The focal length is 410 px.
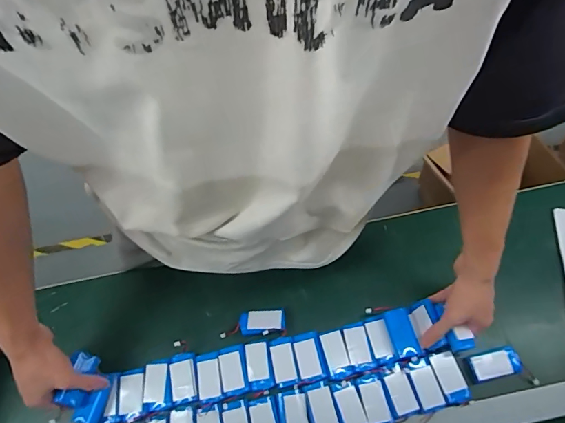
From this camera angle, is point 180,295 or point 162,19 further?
point 180,295

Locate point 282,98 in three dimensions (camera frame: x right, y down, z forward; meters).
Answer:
(0.000, -0.072, 0.262)

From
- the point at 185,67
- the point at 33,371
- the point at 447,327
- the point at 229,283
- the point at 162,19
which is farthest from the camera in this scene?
the point at 229,283

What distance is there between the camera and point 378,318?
0.605 m

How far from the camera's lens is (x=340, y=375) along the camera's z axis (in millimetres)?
576

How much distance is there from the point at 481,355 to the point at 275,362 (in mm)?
286

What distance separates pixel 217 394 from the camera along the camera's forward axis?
1.897 feet

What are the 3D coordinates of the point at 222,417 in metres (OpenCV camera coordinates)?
(-0.082, 0.281, 0.565)

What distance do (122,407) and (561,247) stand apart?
27.61 inches

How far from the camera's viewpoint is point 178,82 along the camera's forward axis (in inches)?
9.58

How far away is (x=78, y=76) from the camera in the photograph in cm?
24.2

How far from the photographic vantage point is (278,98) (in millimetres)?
262

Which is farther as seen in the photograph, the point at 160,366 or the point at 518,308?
the point at 518,308

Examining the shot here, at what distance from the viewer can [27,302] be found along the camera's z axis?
18.79 inches

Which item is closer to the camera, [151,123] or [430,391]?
[151,123]

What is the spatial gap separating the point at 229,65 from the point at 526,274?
0.653 m

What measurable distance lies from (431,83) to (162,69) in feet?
0.627

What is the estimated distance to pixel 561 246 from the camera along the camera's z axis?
643 mm

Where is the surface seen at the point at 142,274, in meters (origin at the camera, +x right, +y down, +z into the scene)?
(-0.237, 0.108, 0.705)

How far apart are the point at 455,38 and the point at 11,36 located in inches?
10.20

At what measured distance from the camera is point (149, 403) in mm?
579

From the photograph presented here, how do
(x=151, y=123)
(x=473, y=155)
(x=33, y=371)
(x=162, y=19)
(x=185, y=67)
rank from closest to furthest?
(x=162, y=19), (x=185, y=67), (x=151, y=123), (x=473, y=155), (x=33, y=371)

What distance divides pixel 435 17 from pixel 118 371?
59.7 cm
